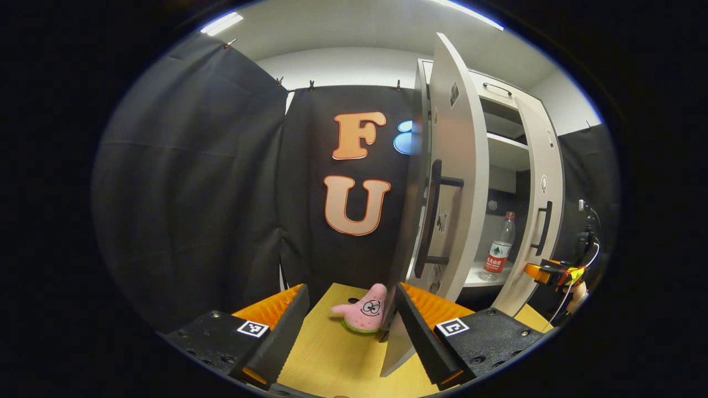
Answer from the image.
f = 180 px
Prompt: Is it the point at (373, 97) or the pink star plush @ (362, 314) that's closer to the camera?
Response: pink star plush @ (362, 314)

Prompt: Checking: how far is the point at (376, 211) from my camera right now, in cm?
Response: 84.0

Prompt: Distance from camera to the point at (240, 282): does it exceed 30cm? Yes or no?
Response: Yes.

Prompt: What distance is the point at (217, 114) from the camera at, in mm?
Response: 486

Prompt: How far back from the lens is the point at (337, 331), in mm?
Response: 465

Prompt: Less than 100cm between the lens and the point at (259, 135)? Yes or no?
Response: Yes.

